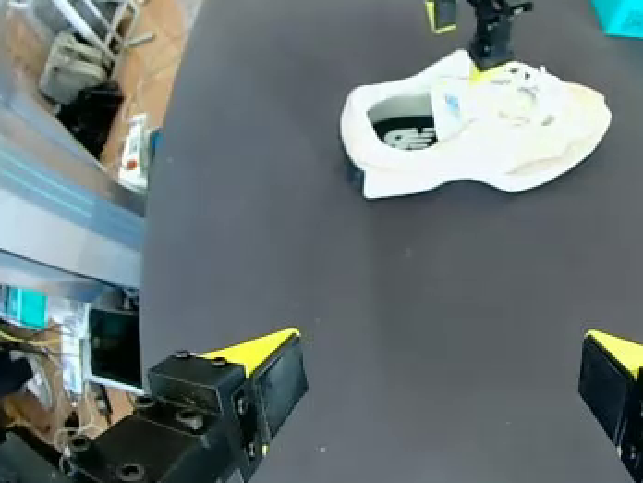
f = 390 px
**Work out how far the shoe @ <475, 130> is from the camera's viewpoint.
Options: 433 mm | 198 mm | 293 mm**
293 mm

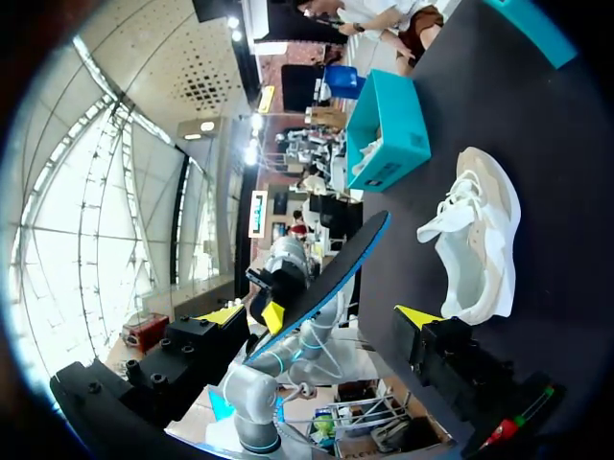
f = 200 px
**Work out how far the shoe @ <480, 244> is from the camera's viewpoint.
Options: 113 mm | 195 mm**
195 mm

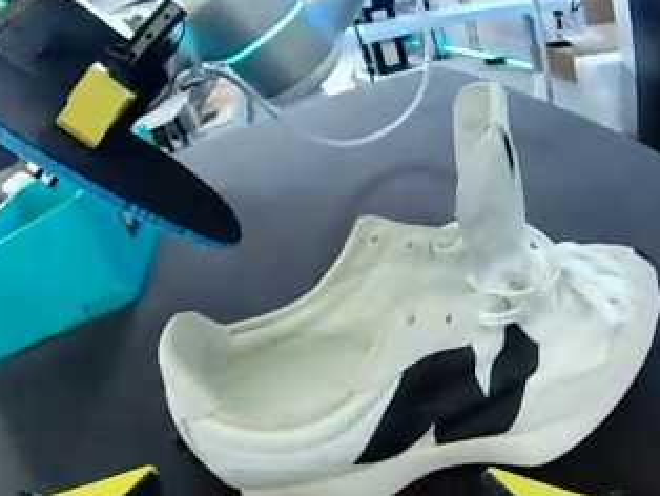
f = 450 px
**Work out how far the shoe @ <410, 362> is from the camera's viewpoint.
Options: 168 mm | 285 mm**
168 mm

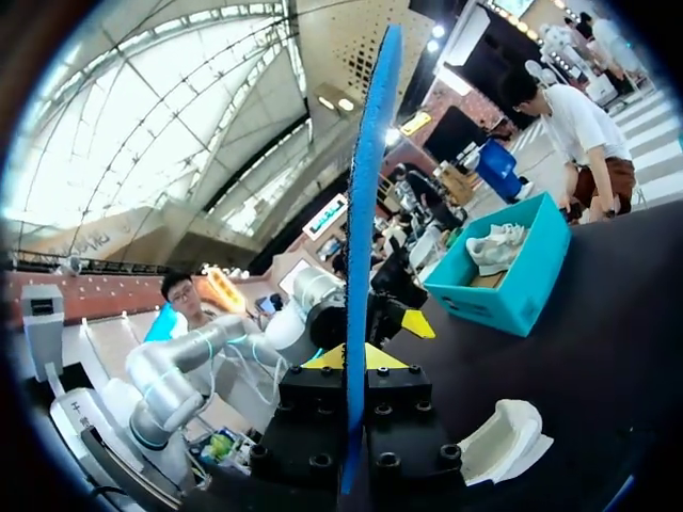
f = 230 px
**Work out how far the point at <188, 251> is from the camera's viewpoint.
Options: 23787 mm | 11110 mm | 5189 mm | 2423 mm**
5189 mm

